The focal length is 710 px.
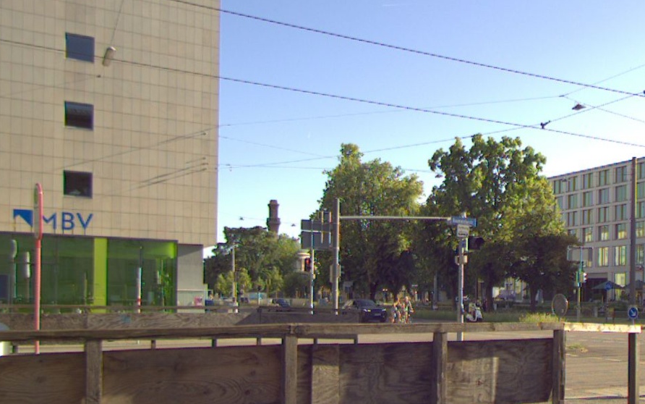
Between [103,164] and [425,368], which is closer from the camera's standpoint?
[425,368]

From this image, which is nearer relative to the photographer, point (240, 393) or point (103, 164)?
point (240, 393)

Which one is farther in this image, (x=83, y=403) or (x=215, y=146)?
(x=215, y=146)

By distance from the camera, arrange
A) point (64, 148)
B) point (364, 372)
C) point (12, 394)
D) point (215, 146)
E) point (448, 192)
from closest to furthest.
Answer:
point (12, 394), point (364, 372), point (64, 148), point (215, 146), point (448, 192)

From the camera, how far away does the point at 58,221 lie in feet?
112

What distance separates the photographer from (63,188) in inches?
1509

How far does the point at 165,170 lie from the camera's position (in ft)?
132

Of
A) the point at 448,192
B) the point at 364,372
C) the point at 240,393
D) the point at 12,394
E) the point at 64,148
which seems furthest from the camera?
the point at 448,192

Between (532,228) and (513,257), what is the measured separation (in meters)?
3.42

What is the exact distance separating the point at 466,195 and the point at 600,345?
4736cm

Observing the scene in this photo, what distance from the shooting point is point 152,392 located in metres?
5.43

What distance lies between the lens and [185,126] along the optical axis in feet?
134

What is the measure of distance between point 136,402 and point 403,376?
2.24m

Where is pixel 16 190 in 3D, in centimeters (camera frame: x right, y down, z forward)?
(-1451, -39, 3752)

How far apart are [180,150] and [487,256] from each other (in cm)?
3091

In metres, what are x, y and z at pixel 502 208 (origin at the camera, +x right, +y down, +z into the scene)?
(15.14, 0.49, 58.75)

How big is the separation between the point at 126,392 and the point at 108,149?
35.3 m

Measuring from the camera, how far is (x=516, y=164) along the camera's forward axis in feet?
222

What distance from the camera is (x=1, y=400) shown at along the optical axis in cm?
506

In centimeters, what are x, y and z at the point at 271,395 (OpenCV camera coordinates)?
(-40, 149, 573)

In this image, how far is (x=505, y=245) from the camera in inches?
2377

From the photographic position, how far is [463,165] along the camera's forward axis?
66.4 meters

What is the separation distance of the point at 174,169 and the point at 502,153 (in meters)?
36.0
